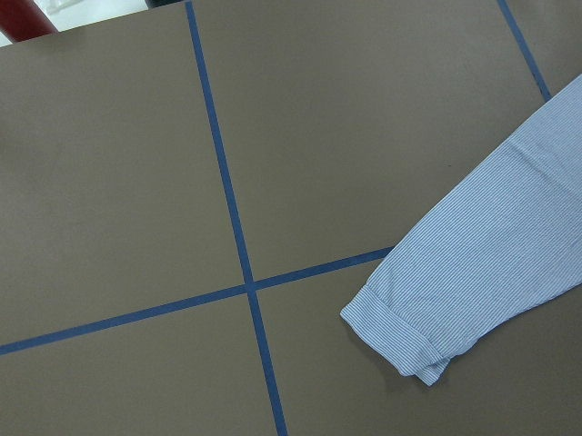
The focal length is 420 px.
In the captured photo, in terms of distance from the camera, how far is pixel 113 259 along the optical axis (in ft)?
1.58

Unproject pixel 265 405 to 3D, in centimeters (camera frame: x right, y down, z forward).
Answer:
(-2.7, 19.1, 43.6)

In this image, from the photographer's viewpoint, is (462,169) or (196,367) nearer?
(196,367)

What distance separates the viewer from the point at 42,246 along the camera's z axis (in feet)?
1.61

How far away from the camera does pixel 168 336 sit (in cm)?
45.8

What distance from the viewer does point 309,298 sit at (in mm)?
462

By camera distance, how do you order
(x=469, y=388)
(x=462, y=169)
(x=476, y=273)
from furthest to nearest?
(x=462, y=169)
(x=476, y=273)
(x=469, y=388)

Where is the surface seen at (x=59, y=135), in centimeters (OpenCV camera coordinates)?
(-29.0, -10.6, 52.9)

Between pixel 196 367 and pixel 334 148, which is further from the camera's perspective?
pixel 334 148

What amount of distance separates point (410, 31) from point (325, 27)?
11.0 cm

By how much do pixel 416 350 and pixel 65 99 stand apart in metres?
0.52

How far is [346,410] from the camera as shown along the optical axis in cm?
43.2

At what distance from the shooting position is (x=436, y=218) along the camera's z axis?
0.48m

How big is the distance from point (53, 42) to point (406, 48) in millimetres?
468

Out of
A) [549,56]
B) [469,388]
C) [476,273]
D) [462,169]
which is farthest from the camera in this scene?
[549,56]

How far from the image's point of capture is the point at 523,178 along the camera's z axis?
1.592 feet

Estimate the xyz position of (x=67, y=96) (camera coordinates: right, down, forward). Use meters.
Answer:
(-0.288, -0.160, 0.544)

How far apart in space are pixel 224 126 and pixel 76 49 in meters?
0.23

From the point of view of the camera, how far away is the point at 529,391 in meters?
0.43

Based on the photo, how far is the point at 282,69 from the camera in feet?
1.77

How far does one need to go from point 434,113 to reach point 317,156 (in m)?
0.15

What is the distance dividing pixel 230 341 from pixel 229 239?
11.3cm

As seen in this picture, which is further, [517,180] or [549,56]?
[549,56]
